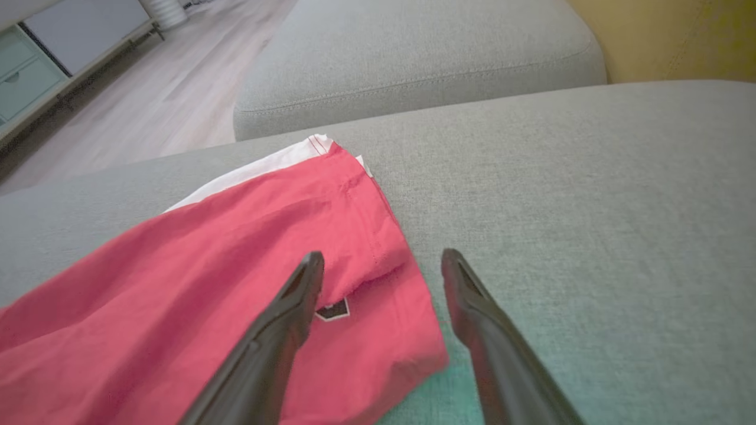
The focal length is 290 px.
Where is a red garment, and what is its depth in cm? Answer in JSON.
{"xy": [119, 337], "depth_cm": 13.5}
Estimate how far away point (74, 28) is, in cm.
162.1
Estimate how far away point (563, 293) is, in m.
0.137
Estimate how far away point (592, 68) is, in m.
0.360
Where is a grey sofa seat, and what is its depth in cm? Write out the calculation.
Pixel: (363, 58)
Edges: (248, 73), (582, 21)
Apparent span = sqrt((582 - 248)^2 + (73 - 21)^2) = 338 px
Real span ≈ 50.1 cm
Depth = focal length * real span / apparent span = 290 * 50.1 / 338 = 43.0 cm
